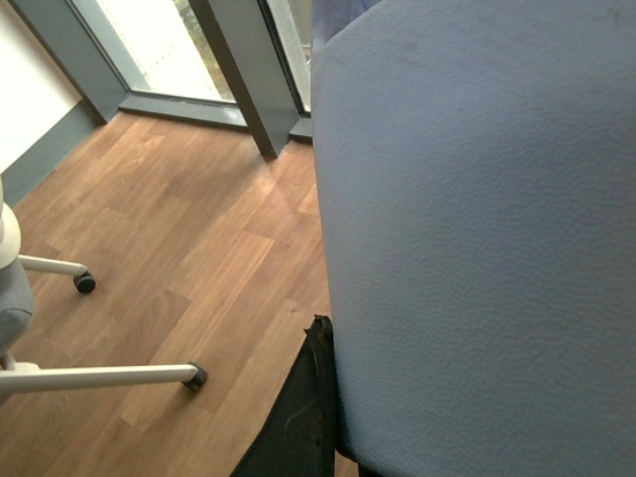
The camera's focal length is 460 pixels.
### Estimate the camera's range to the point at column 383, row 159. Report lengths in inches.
Approximately 2.8 in.

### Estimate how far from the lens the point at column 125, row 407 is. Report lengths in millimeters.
Approximately 921 mm.

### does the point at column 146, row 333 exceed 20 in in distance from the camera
Yes.

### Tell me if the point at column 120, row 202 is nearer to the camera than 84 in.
Yes.

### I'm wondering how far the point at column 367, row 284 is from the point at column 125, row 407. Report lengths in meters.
Approximately 0.993 m.

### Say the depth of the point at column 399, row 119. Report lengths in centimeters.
Approximately 6.9 cm.

